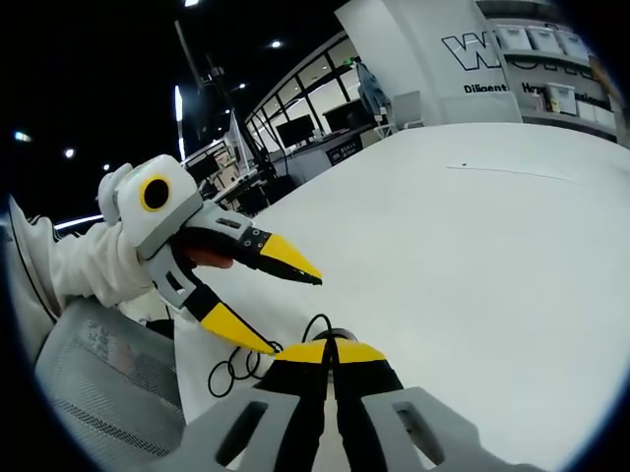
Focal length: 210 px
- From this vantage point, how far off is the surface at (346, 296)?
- approx. 19.9 centimetres
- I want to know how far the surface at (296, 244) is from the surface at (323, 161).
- approx. 198.1 centimetres
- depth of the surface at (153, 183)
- approx. 10.9 centimetres
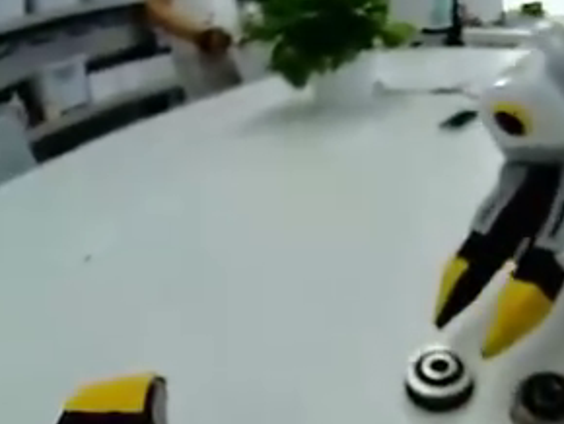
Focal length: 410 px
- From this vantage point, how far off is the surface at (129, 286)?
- approx. 39.2 centimetres
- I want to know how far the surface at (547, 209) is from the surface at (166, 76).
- approx. 267.0 centimetres
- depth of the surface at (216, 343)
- approx. 30.6 centimetres
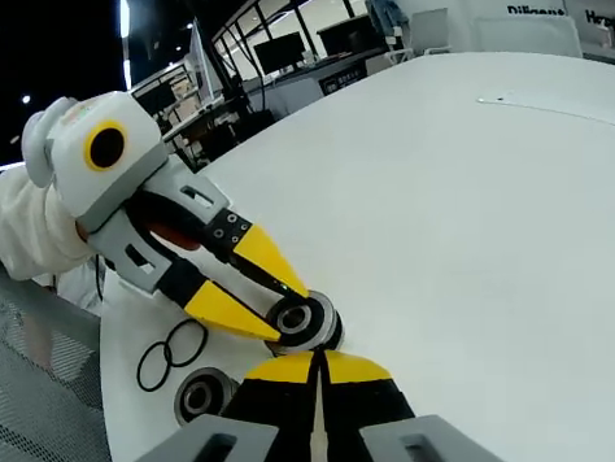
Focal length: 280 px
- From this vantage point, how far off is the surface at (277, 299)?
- approx. 18.1 centimetres
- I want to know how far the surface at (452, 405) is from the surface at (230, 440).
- approx. 9.1 centimetres
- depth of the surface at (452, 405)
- approx. 8.8 centimetres
